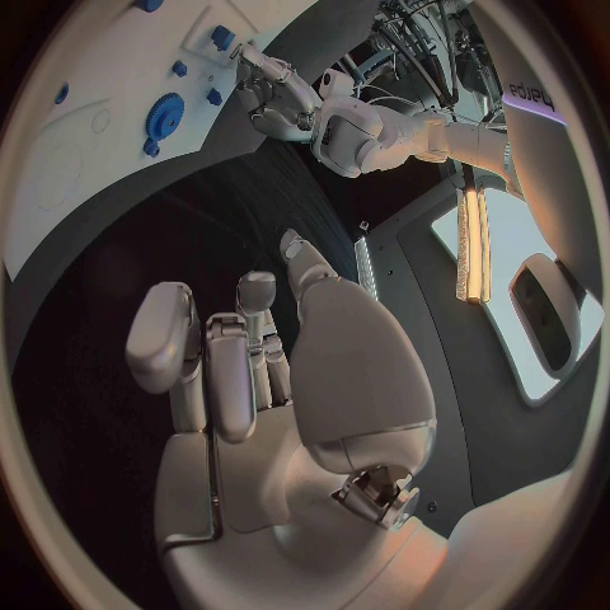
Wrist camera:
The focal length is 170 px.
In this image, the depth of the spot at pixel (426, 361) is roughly 130 centimetres.
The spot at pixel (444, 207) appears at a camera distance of 182 centimetres.
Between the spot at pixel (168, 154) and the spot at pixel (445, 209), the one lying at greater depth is the spot at pixel (445, 209).
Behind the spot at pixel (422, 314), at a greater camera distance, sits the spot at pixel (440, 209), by 36 centimetres.
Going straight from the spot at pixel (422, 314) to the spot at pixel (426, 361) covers 41 centimetres.
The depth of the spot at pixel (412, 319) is 158 centimetres.
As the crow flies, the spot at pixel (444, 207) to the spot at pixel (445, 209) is 3 centimetres.
